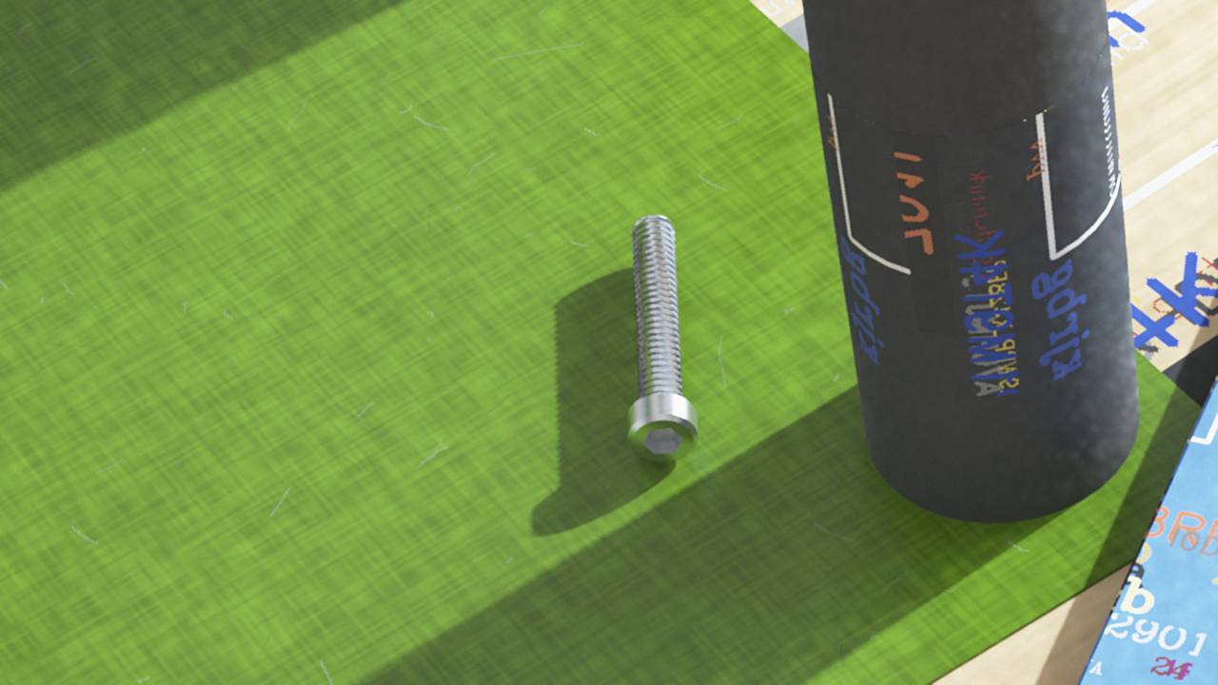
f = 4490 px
The camera sees pixel (761, 87) at a depth of 1065 millimetres.
Seen from the camera, pixel (804, 116) lies at a depth of 1056 millimetres.
Judging by eye, pixel (494, 113) is 1072 millimetres from the camera.
The direct distance between the bolt at (658, 349) and pixel (494, 113) works out to 104 millimetres.
